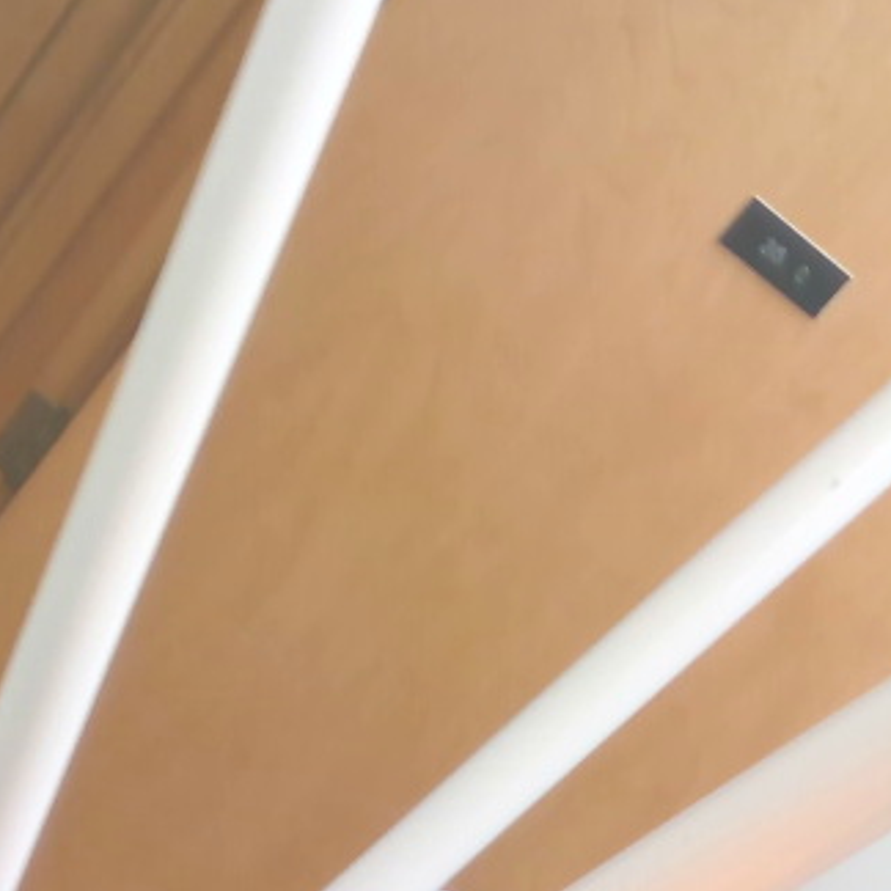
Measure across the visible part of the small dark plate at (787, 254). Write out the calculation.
Physical span ≈ 12.1 cm
Opposite edges: (735, 216), (831, 298)
Span in the image = sqrt((831 - 735)^2 + (298 - 216)^2) = 126 px
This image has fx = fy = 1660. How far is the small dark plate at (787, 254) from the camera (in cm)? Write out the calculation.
Depth = focal length * physical span / span in the image = 1660 * 12.1 / 126 = 159.4 cm
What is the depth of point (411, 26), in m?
1.42
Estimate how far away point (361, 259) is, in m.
1.48
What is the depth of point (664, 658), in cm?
38.4
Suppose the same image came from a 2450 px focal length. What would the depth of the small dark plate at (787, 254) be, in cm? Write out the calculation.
Depth = focal length * physical span / span in the image = 2450 * 12.1 / 126 = 235.3 cm
